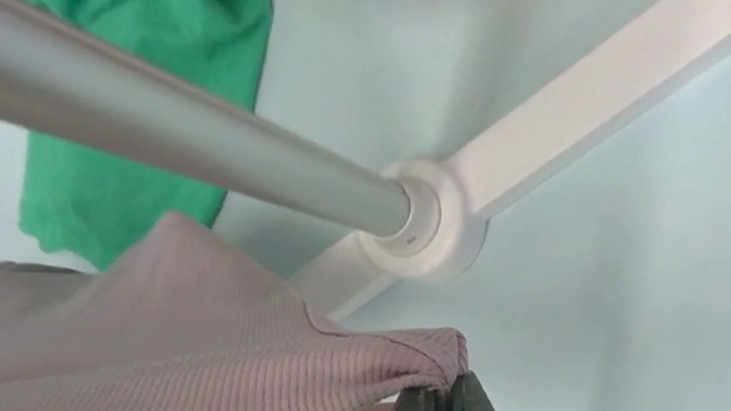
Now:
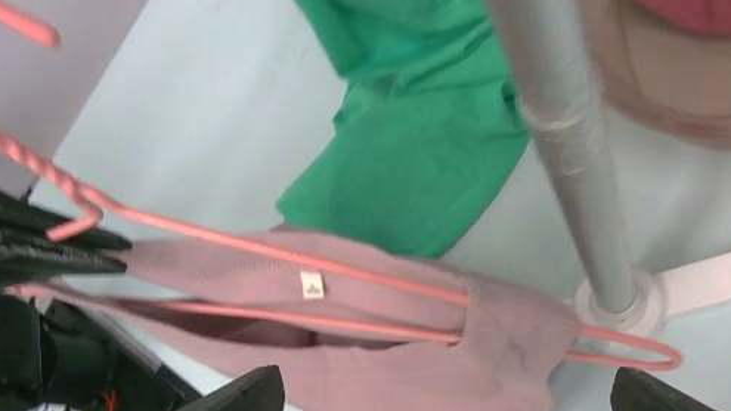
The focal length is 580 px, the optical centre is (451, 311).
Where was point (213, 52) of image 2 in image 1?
out of view
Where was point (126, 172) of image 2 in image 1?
out of view
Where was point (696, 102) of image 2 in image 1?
out of view
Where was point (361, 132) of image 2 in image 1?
hidden
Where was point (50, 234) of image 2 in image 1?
out of view
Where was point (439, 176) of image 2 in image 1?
hidden
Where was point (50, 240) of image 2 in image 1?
out of view
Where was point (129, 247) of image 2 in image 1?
out of view
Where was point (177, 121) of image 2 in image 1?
out of view
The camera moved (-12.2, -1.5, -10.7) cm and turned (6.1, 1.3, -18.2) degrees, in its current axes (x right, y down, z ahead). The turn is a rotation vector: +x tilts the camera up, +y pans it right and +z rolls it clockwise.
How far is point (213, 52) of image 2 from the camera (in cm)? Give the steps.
Match in image 1: out of view, so can't triangulate
Estimated depth ≈ 58.2 cm
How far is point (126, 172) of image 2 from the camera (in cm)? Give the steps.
Match in image 1: out of view, so can't triangulate
Estimated depth ≈ 58.7 cm
